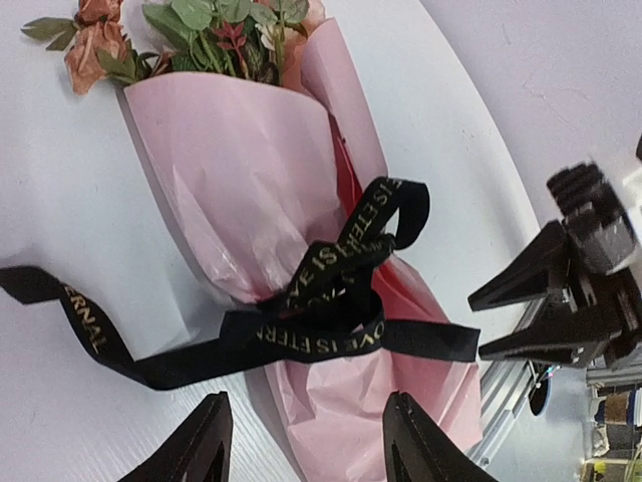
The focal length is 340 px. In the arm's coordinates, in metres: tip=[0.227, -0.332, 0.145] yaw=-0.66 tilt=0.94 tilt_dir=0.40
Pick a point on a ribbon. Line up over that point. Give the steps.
Ribbon: pixel (331, 302)
Going straight down, the gripper lands at: (198, 373)
Error right in the picture ≈ 0.059 m
Error up in the picture ≈ 0.046 m
Picture right, in the arm's axes = (cos(yaw), sin(yaw)) = (cos(-0.66), sin(-0.66)) = (0.790, -0.613)
Picture up, in the arm's axes = (-sin(yaw), cos(yaw)) = (0.613, 0.790)
Move = error right × picture right + error up × picture up = 0.059 × (0.790, -0.613) + 0.046 × (0.613, 0.790) = (0.075, 0.000) m
Goal = tip + move = (0.227, -0.332) + (0.075, 0.000) = (0.302, -0.332) m
Distance to move = √(0.075² + 0.000²) = 0.075 m
Already lined up (within 0.02 m)? 0.075 ≥ 0.02, so no
